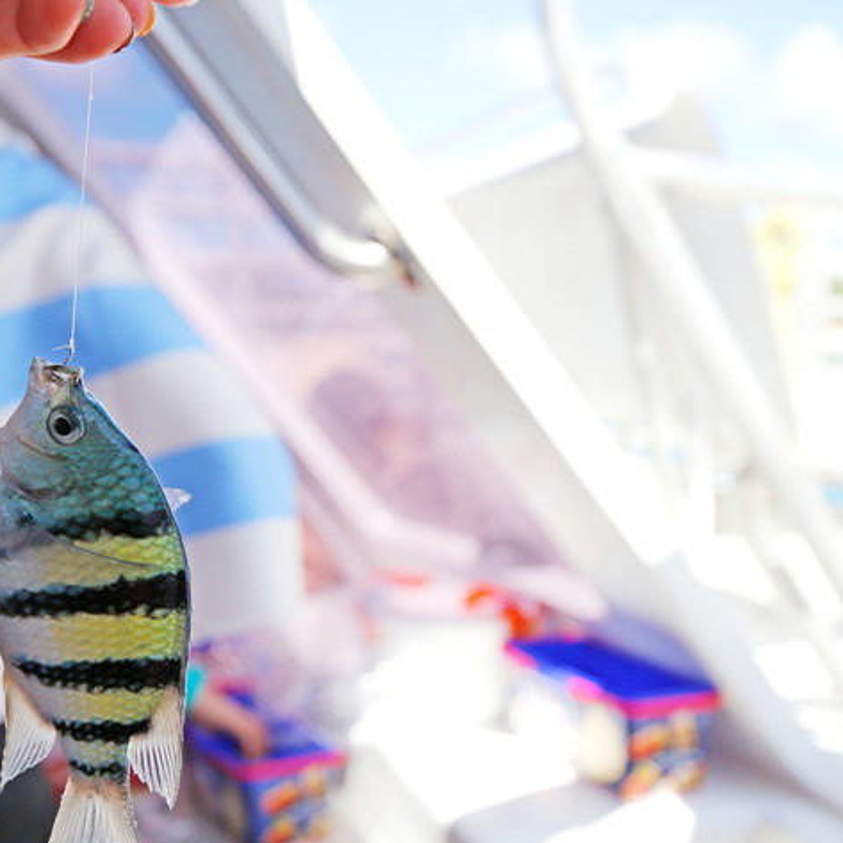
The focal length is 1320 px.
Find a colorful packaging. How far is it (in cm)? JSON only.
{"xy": [617, 713], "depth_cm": 105.7}
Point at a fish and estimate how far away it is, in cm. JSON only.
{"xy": [81, 615], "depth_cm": 31.3}
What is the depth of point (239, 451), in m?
0.764
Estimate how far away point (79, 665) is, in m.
0.316
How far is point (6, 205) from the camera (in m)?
0.664
